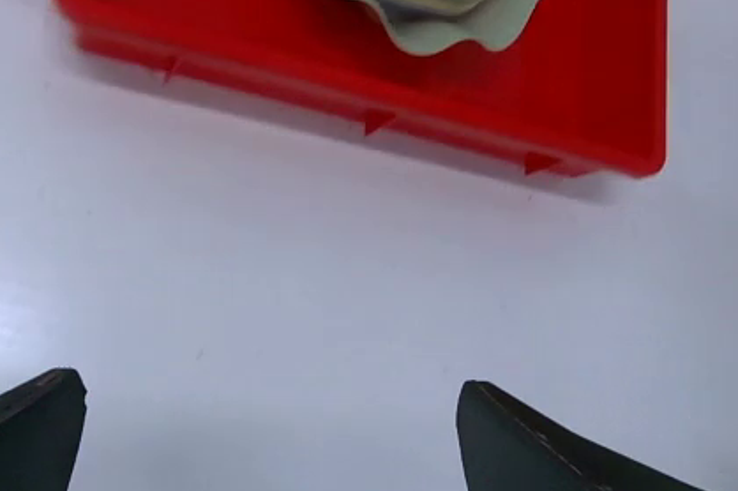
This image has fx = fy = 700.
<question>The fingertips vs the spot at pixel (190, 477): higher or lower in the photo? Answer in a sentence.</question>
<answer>In the photo, the fingertips appear higher than the spot at pixel (190, 477).</answer>
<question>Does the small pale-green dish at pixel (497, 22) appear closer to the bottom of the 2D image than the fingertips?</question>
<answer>No.</answer>
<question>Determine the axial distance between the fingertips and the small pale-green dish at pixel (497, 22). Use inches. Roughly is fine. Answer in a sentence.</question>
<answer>The forward distance from the fingertips along the approach axis to the small pale-green dish at pixel (497, 22) is 15 in.</answer>
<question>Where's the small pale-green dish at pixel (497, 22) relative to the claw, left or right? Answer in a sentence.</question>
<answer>Relative to the end effector, the small pale-green dish at pixel (497, 22) falls on the right.</answer>
